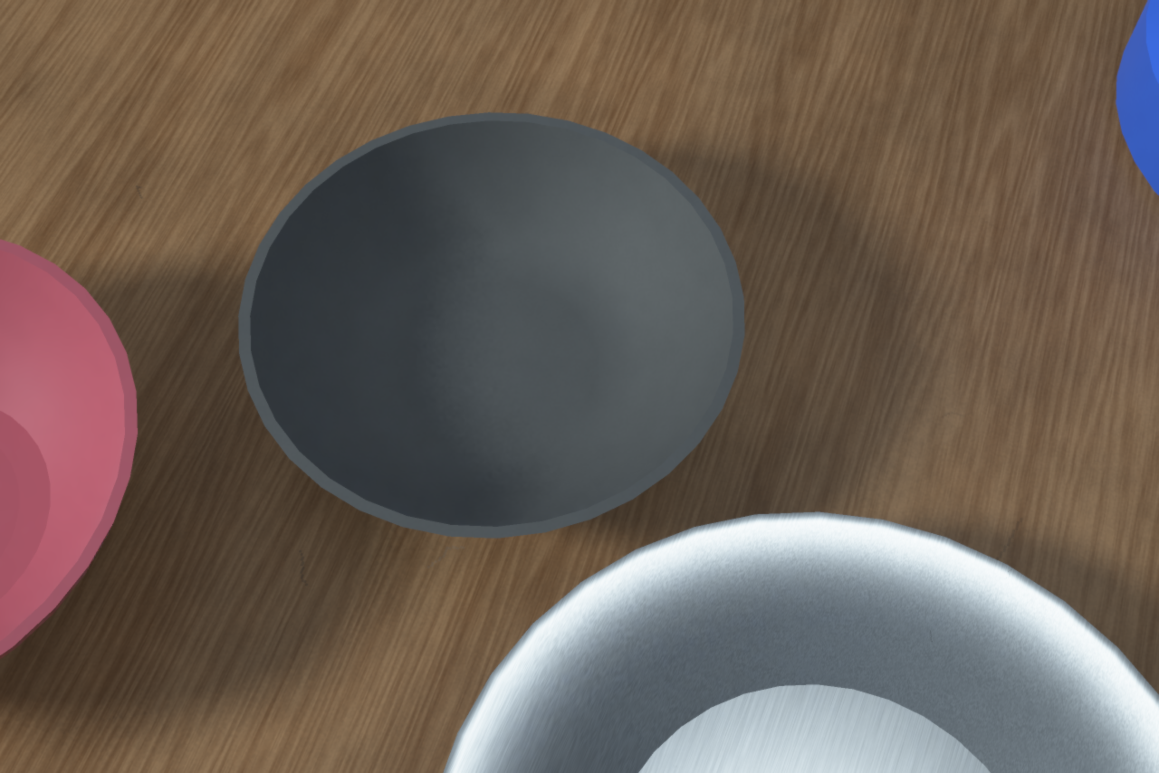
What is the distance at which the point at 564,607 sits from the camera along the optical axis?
13.68 inches

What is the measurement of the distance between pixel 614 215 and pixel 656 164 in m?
0.020

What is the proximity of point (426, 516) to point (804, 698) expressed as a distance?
4.01 inches

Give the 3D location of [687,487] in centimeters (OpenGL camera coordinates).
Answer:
(2.9, -2.7, -38.5)

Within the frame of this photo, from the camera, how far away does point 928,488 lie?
0.386m

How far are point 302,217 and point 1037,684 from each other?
22.2 cm

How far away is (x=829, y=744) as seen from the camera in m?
0.347

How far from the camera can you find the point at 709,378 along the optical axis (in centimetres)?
37.3

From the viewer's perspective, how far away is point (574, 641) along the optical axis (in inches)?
13.62

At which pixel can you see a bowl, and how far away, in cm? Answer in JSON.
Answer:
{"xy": [491, 325], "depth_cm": 40.6}

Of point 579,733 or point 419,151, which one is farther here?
point 419,151

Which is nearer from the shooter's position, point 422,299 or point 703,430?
point 703,430

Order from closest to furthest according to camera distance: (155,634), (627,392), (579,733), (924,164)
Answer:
(579,733) → (155,634) → (627,392) → (924,164)

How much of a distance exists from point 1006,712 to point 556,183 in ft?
0.609

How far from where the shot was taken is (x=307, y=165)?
0.439 m

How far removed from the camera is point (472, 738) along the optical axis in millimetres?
332

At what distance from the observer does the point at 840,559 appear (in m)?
0.358

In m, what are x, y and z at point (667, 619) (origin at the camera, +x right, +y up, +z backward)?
(0.021, -0.057, -0.352)
